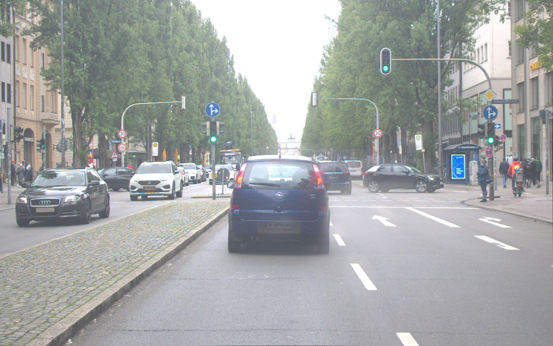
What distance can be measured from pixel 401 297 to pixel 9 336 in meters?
4.93

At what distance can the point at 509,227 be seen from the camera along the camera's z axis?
23.7 meters

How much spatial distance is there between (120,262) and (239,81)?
26.6 meters

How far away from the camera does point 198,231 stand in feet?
62.6

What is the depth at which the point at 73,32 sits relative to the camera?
2889 inches

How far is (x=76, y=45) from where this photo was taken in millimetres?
73722

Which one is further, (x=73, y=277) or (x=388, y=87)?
(x=388, y=87)

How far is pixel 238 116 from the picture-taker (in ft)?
130

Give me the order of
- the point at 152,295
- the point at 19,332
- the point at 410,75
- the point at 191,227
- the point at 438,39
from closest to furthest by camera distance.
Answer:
the point at 19,332 → the point at 152,295 → the point at 191,227 → the point at 438,39 → the point at 410,75

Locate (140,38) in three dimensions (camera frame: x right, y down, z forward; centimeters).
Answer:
(-1039, -1009, 7662)

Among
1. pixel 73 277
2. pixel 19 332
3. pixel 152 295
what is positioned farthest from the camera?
pixel 73 277

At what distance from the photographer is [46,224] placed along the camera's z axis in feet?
80.2

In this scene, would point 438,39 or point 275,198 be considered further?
point 438,39

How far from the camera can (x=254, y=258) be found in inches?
607

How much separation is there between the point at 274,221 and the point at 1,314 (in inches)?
276

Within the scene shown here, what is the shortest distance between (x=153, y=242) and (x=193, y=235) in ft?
5.42

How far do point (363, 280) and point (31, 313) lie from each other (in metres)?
4.99

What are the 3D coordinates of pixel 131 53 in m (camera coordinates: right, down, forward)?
(-11.17, -8.99, 76.92)

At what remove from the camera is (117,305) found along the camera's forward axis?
32.6 ft

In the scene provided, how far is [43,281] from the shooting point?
1132 cm

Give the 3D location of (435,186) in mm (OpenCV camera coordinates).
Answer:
(8256, 850, 50680)

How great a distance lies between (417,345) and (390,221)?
16.9 metres
